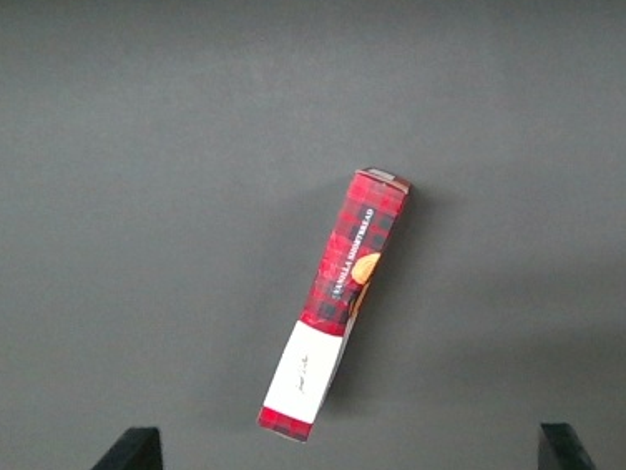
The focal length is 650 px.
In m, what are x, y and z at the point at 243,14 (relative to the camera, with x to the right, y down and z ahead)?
(-0.057, -0.185, 0.545)

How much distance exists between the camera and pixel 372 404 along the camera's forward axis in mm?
573

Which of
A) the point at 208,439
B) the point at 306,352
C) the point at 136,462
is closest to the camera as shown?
the point at 136,462

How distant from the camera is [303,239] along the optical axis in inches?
22.22

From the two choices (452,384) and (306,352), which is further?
(452,384)

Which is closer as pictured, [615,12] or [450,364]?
[615,12]

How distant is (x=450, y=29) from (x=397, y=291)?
0.741ft

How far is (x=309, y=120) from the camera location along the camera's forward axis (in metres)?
0.549

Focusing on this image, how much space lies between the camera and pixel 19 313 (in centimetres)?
61.3

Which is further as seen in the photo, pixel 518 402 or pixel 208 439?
pixel 208 439

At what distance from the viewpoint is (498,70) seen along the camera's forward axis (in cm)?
51.6

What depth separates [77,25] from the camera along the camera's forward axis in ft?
1.869

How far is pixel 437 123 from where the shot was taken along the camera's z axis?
53.1 cm

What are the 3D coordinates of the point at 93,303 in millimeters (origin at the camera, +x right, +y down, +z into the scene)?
(-193, 60, 601)

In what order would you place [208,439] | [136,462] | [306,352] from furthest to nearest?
[208,439]
[306,352]
[136,462]

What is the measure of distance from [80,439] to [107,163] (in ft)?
0.845

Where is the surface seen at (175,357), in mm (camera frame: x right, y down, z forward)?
(-121, 110, 598)

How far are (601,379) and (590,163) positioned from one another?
0.189 m

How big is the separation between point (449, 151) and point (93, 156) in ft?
1.006

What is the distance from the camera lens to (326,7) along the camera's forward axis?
20.99 inches

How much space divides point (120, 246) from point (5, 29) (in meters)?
0.208

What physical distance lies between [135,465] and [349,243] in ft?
1.161

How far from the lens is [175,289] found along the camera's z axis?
0.588 m
